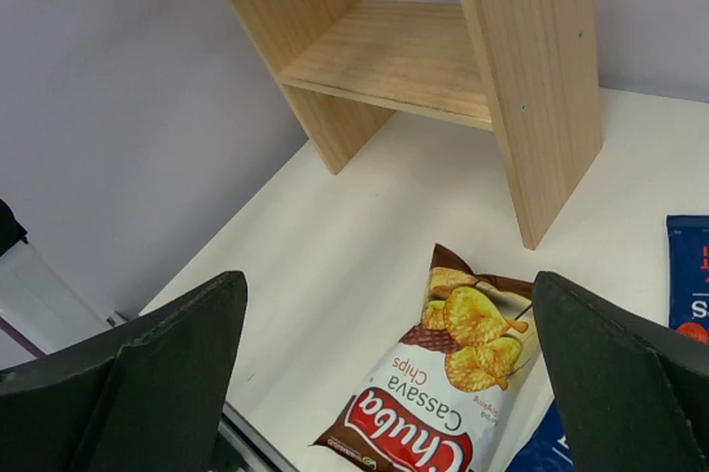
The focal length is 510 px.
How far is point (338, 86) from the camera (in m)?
0.662
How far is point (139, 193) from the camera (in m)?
0.820
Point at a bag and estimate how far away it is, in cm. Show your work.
Position in the image: (420, 425)
Edge pixels: (390, 352), (504, 422)
Apparent span = sqrt((504 - 390)^2 + (422 - 352)^2) = 134 px
Real span ≈ 13.5 cm
Distance = focal length * real span / apparent span = 510 * 13.5 / 134 = 51.4 cm
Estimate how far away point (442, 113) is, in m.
0.556
